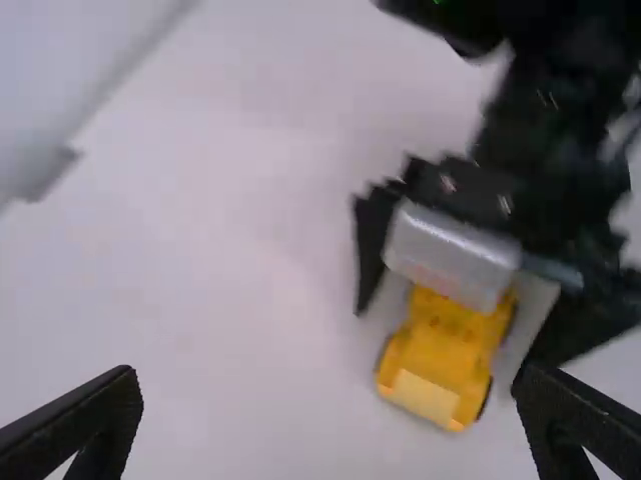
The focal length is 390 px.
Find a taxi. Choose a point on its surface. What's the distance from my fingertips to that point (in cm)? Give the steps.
Where the fingertips would meet: at (331, 385), depth ≈ 9.5 cm
Taxi: at (442, 354), depth ≈ 21.3 cm
Forward = object depth - fingertip depth = 21.3 - 9.5 = 11.8 cm
Right of the fingertips ≈ 6.1 cm
Down from the fingertips ≈ 2.6 cm
Distance = sqrt(forward^2 + right^2 + down^2) = sqrt(11.8^2 + 6.1^2 + 2.6^2) = 13.5 cm
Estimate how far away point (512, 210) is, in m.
0.13
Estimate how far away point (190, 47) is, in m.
0.44
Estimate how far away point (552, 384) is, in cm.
8.1
